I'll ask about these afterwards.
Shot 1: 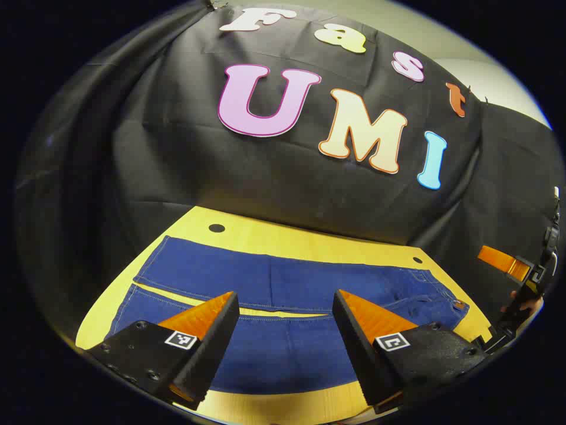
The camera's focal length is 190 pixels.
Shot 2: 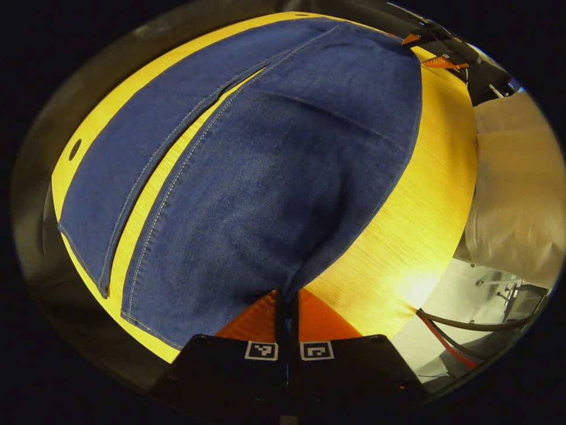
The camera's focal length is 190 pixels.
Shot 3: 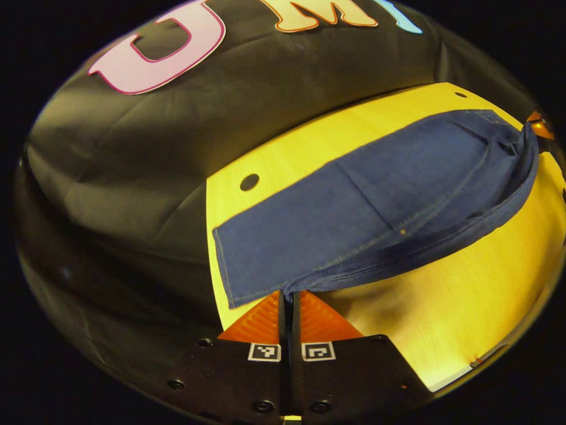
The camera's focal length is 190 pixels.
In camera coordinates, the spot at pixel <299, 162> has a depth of 14 inches.
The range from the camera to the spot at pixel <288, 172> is 14 inches.
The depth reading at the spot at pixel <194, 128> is 14 inches.
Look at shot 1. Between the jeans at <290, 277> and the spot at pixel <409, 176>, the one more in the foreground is the jeans at <290, 277>.
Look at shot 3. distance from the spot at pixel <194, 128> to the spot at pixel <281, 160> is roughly 9 inches
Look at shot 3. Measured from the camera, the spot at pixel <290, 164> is 15 inches away.
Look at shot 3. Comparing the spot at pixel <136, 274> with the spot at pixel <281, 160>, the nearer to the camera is the spot at pixel <281, 160>.
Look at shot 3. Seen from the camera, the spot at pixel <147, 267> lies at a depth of 21 inches.
